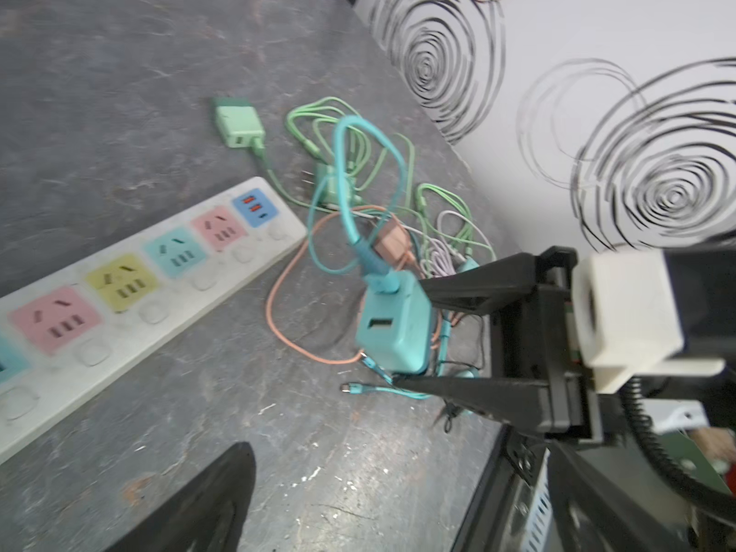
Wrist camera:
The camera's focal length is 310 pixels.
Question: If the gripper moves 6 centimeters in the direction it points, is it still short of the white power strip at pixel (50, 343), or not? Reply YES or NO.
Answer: YES

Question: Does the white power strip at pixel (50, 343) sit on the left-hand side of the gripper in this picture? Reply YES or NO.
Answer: YES

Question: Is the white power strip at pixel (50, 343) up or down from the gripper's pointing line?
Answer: down

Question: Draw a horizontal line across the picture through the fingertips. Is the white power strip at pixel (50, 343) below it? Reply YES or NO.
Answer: NO

